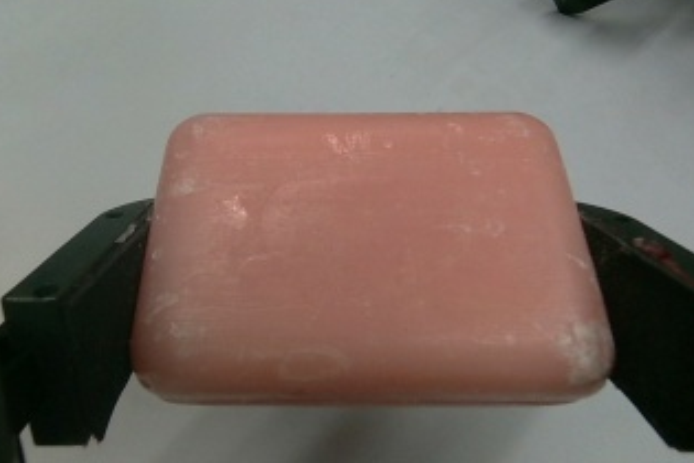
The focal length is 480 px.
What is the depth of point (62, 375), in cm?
6.5
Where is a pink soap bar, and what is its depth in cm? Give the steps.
Position in the image: (371, 276)
Endpoints: (148, 257), (589, 257)
Size in pixels = 589 - 148 = 441 px
Actual size ≈ 7.2 cm
Depth = focal length * actual size / size in pixels = 480 * 7.2 / 441 = 7.8 cm
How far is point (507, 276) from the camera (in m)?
0.074
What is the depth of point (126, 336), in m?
0.075
